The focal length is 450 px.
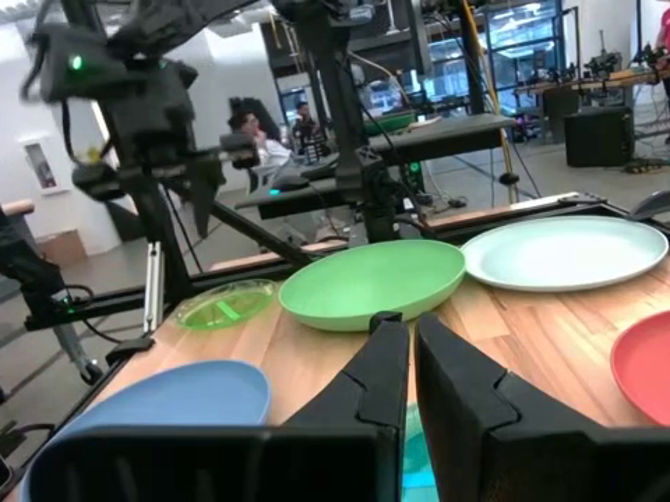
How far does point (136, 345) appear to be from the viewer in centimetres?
62.9

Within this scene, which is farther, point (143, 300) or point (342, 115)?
point (143, 300)

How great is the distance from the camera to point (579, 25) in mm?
4488

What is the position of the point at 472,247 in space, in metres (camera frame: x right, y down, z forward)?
(0.203, -0.005, 0.654)

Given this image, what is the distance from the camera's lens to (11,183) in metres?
4.290

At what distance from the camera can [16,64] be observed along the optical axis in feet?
13.434

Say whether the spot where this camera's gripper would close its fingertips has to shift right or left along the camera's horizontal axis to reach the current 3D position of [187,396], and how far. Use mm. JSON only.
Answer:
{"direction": "left", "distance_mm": 166}

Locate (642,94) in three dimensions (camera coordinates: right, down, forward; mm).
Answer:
(3343, -1709, 4623)

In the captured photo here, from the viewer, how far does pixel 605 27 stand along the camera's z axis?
4442 mm

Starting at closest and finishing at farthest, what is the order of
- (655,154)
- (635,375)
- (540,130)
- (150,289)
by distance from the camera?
1. (635,375)
2. (150,289)
3. (655,154)
4. (540,130)

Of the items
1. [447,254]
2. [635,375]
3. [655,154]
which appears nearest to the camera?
[635,375]

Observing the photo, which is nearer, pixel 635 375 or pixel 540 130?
pixel 635 375

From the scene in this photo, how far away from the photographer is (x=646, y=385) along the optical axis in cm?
33.1

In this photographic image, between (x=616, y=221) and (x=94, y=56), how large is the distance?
26.57 inches

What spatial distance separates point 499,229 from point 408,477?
0.476 meters

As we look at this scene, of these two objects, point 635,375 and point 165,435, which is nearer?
point 165,435

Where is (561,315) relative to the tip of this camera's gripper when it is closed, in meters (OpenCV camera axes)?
(0.218, 0.049, 0.348)

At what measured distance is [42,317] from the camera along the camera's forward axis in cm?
82.4

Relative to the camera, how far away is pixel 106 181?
503 millimetres

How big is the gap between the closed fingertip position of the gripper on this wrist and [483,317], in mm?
418

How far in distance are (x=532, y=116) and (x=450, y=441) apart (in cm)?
559.9

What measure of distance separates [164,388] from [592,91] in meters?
5.267

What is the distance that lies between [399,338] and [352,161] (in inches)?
24.78

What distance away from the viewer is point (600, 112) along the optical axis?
4.365m

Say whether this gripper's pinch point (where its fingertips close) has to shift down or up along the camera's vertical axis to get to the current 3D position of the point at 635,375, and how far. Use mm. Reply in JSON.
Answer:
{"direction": "down", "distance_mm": 80}

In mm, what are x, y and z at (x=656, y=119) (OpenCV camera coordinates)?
(3416, -1404, 4505)

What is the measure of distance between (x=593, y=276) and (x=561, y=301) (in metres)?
0.066
